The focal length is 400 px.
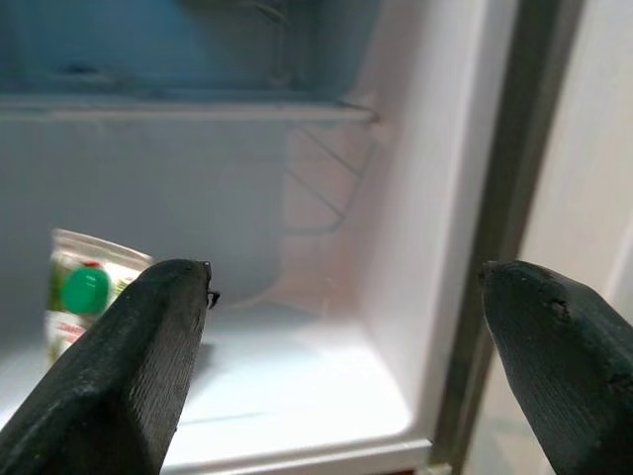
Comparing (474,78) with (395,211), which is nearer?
(474,78)

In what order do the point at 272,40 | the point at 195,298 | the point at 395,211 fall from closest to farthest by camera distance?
the point at 195,298
the point at 395,211
the point at 272,40

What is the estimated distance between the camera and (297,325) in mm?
359

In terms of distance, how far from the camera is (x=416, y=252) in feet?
0.790

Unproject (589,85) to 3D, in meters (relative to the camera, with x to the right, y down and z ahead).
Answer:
(0.093, -0.050, 0.135)

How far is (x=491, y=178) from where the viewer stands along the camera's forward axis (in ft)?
0.599

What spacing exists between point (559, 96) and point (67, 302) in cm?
27.5

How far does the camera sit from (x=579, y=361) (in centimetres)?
6.5

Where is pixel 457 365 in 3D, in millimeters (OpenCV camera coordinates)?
(78, 74, 223)

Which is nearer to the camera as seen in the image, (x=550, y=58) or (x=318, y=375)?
(x=550, y=58)

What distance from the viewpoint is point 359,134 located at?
330 mm

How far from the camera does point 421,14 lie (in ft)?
0.726

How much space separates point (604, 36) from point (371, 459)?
244 mm

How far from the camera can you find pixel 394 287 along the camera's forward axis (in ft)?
0.905

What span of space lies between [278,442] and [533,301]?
0.218 meters

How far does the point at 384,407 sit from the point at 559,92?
0.711 ft

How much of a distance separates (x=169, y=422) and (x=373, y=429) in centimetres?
21.5

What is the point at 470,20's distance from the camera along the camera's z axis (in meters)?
0.179

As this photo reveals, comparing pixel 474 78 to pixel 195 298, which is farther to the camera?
pixel 474 78

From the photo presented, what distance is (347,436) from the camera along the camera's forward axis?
0.253 meters

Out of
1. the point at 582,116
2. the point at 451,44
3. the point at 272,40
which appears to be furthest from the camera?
the point at 272,40

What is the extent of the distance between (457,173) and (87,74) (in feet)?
1.220

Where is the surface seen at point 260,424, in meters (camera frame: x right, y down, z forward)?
(-0.037, 0.125, 0.261)
